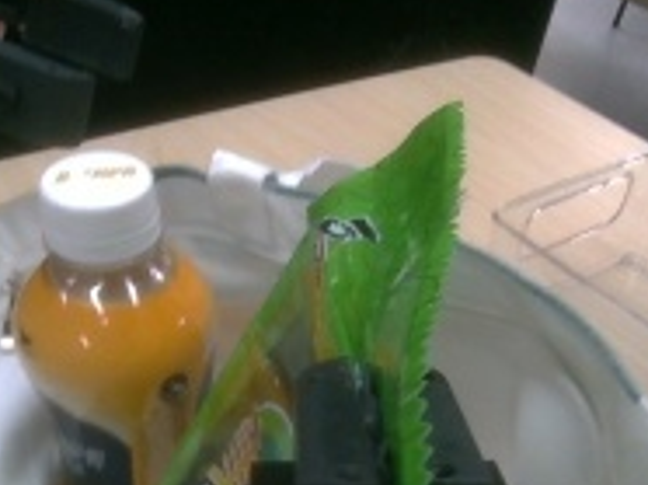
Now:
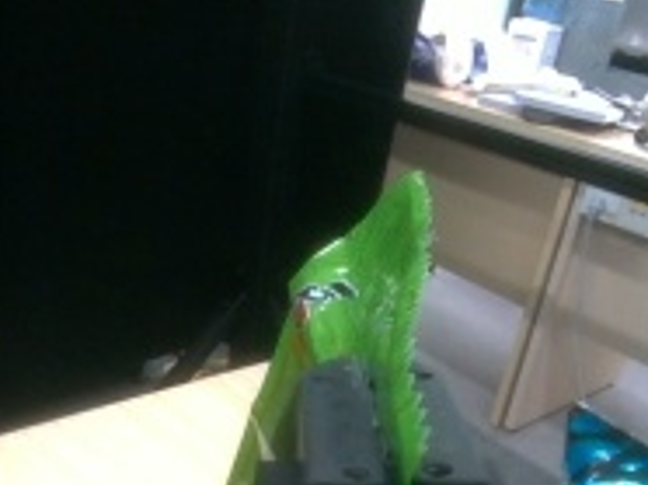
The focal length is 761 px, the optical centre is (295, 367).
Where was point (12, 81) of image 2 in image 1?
out of view
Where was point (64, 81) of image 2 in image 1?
out of view
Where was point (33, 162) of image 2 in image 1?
out of view
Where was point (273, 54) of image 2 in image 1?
out of view
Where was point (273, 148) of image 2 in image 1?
out of view
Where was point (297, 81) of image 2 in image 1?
out of view
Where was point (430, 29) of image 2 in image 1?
out of view
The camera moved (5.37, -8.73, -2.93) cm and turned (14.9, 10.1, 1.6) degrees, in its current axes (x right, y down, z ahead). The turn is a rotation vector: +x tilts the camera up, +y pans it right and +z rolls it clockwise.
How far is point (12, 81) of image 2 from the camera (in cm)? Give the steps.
In image 1: out of view, so can't triangulate
Estimated depth ≈ 120.9 cm
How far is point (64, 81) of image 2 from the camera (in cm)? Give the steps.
In image 1: out of view, so can't triangulate
Estimated depth ≈ 126.5 cm
